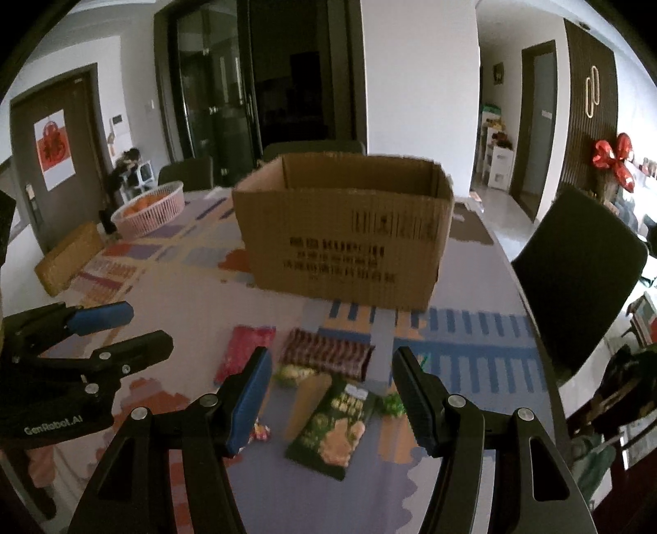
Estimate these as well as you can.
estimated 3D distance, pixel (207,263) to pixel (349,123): 129.9 cm
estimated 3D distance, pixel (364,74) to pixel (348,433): 144.3 cm
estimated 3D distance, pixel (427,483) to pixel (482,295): 25.9 cm
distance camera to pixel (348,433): 18.3 cm
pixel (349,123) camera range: 128.6 cm
